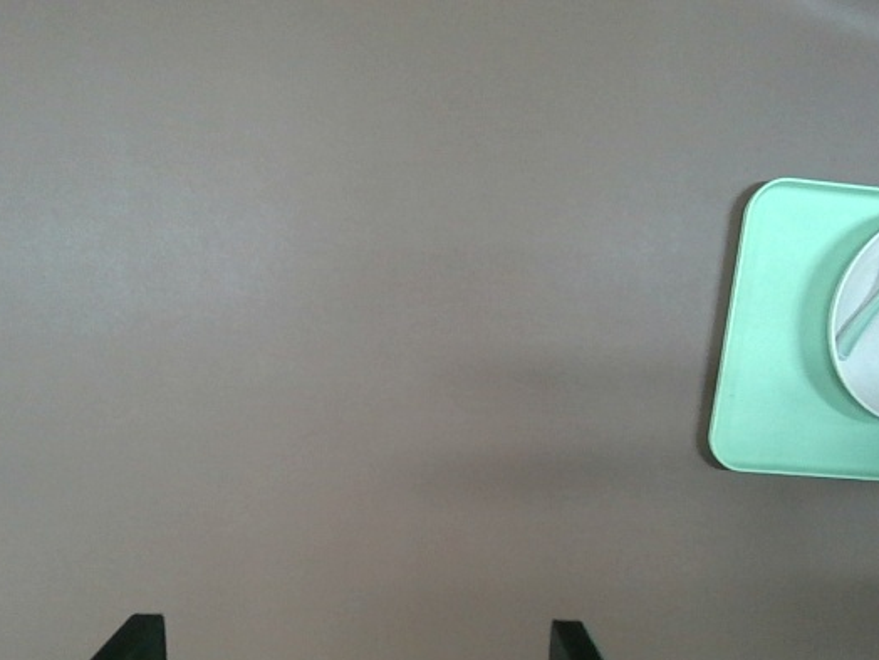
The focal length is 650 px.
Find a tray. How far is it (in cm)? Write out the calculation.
Location: (784, 415)
Endpoints: (818, 476), (837, 183)
Size in pixels = sqrt((837 - 818)^2 + (476 - 183)^2) = 294 px
True size ≈ 27.0 cm
Distance = focal length * true size / size in pixels = 650 * 27.0 / 294 = 59.7 cm
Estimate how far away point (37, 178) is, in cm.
53.3
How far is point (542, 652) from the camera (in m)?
0.63
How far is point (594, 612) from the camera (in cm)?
62.8
